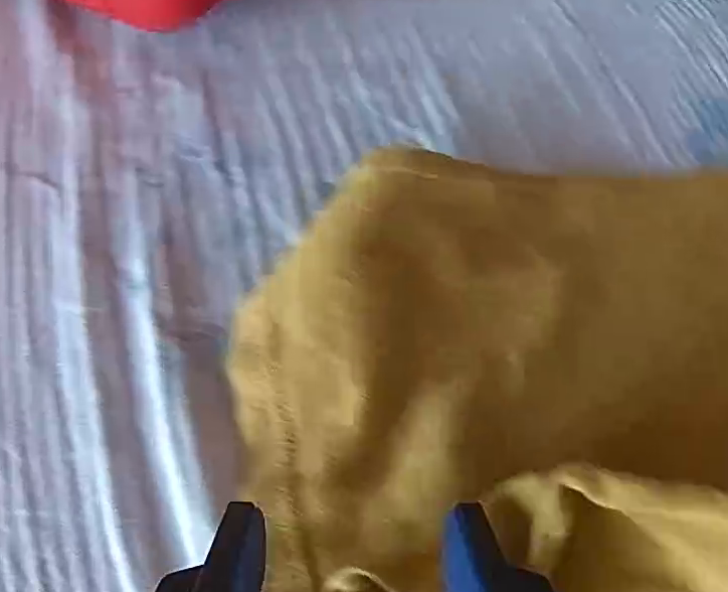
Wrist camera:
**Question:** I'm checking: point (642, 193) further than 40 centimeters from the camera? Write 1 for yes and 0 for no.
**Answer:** 0

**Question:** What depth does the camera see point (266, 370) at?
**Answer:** 19.9 centimeters.

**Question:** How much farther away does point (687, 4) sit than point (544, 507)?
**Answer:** 15.3 centimeters.

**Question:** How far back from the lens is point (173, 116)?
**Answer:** 25.7 centimeters.

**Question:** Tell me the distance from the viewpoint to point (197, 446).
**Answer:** 19.7 centimeters.

